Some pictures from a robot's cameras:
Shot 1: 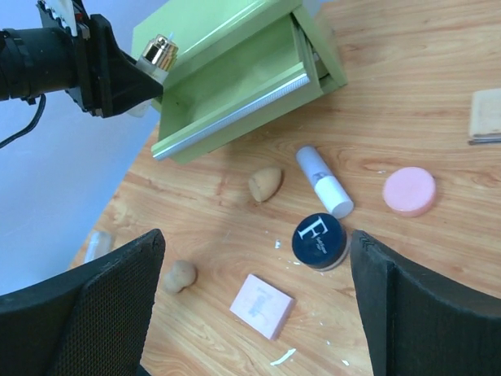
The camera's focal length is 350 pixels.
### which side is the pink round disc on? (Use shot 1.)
right

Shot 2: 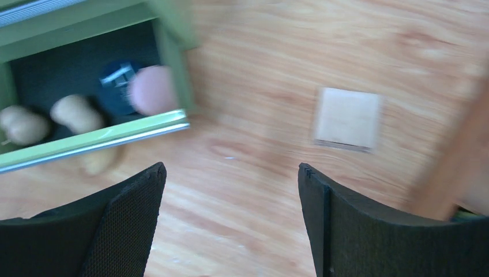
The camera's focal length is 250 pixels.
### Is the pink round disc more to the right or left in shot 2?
left

